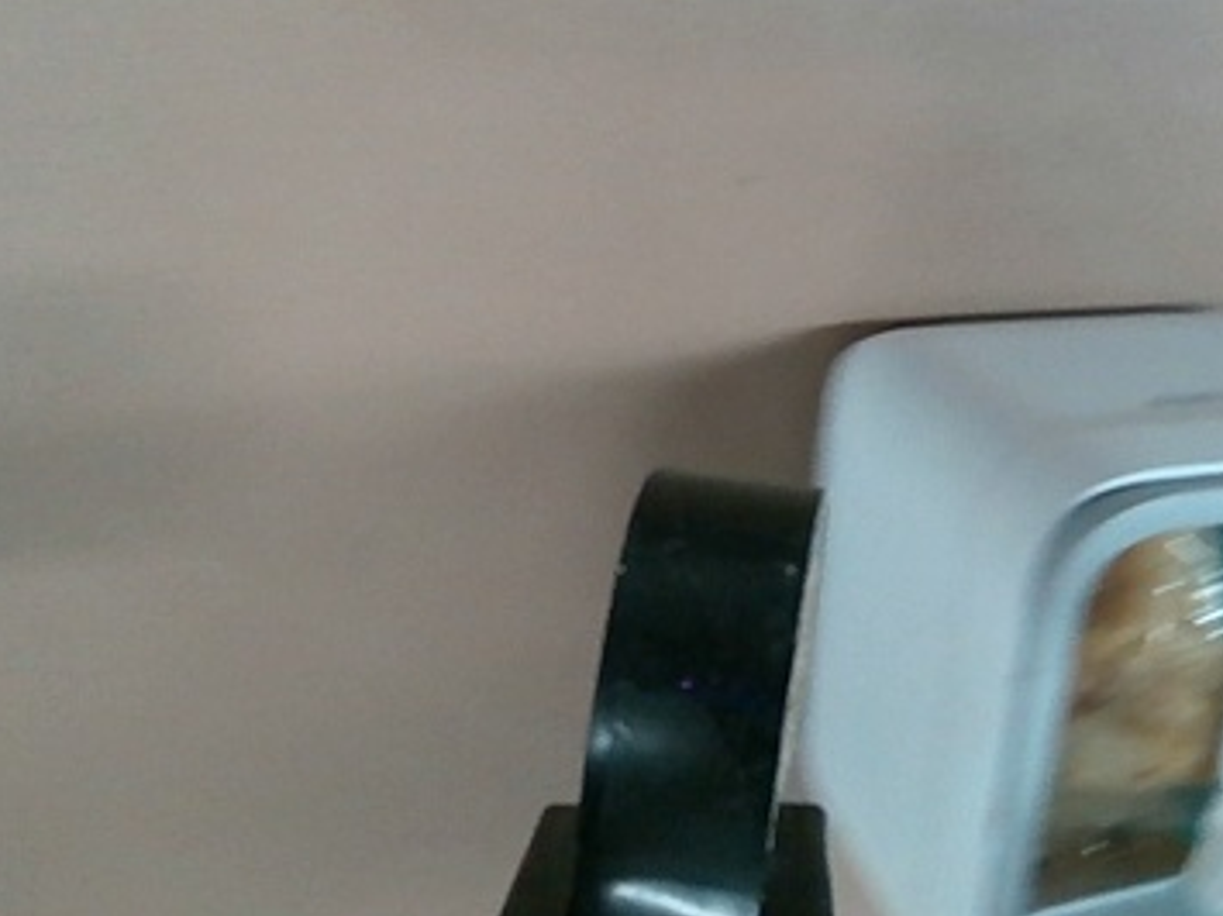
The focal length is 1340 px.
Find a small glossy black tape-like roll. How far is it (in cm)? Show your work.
Position in the image: (718, 552)
Endpoints: (592, 712), (783, 740)
Size in pixels = √((783 - 592)² + (740 - 712)²) = 193 px
Real size ≈ 1.9 cm
Depth = focal length × real size / size in pixels = 1340 × 1.9 / 193 = 13.2 cm
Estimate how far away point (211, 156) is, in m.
0.28
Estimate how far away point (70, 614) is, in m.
0.30
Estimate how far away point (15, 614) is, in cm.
30.0
